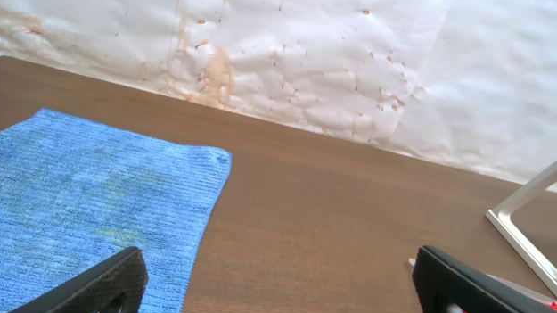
[INFO] 3D dist the point at [106, 210] to the white papered wall at [351, 69]: 48.0 centimetres
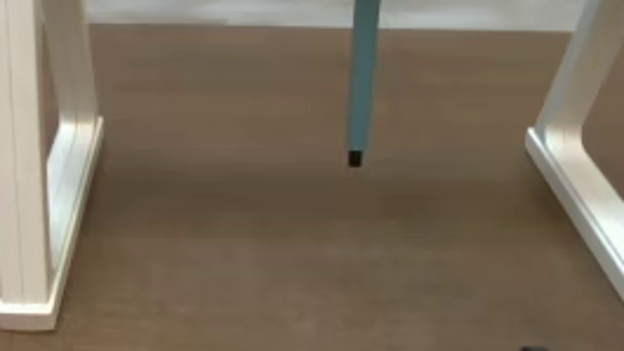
[INFO] 3D dist the point at [241, 85] to the point at [622, 31]: 23.8 centimetres
